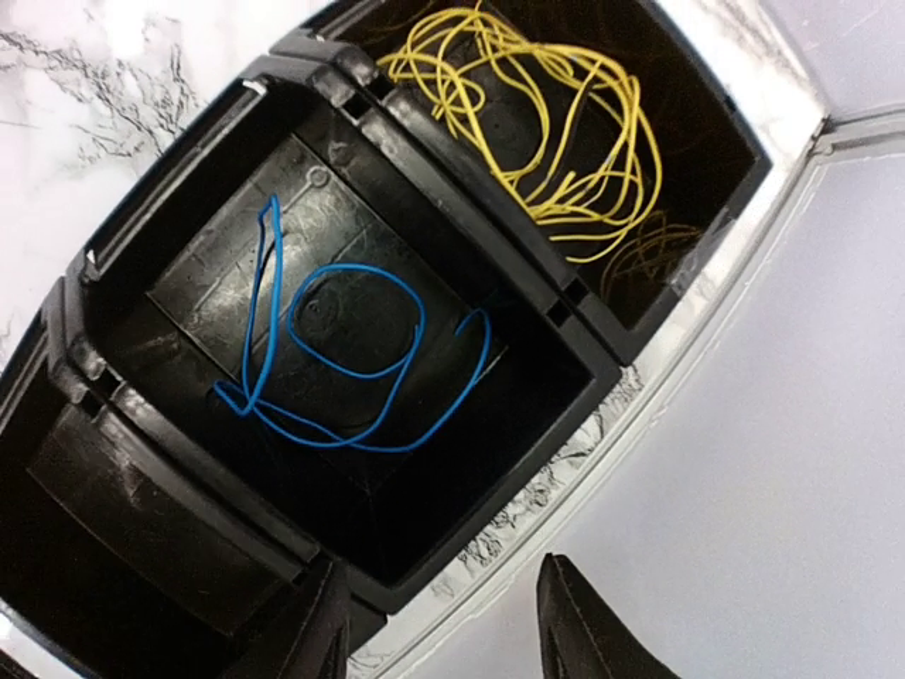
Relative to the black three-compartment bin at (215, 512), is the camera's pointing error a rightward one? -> yes
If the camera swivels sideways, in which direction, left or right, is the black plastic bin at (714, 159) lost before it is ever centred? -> left
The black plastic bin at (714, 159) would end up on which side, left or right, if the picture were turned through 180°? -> left
